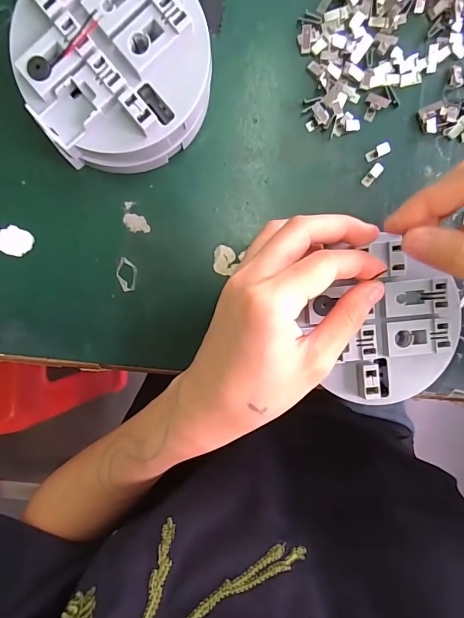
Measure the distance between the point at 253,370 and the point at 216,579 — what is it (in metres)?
0.109

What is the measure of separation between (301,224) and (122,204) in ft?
0.374

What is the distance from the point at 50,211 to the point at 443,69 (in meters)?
0.259

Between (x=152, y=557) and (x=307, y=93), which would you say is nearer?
(x=152, y=557)

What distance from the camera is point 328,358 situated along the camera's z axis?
0.204m

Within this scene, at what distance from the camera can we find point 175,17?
209mm

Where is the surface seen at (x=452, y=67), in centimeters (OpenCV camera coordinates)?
(13.5, -14.8, 25.5)

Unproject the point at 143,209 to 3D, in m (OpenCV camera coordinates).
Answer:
(-0.055, -0.061, 0.251)

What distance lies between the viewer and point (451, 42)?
0.836 feet

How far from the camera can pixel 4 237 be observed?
0.247 m

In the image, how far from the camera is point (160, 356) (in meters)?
0.249

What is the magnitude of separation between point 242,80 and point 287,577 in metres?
0.284

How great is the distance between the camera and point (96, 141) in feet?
0.720

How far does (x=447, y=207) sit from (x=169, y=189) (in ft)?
0.506

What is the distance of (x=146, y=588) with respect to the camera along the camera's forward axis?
18.8 cm

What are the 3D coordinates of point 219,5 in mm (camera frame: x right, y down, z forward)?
(-8, -184, 251)

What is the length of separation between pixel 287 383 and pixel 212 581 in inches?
4.20

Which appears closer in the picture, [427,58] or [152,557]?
[152,557]

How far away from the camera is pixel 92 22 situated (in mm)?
210

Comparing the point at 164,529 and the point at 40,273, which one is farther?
the point at 40,273

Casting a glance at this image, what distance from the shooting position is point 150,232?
25.2 cm
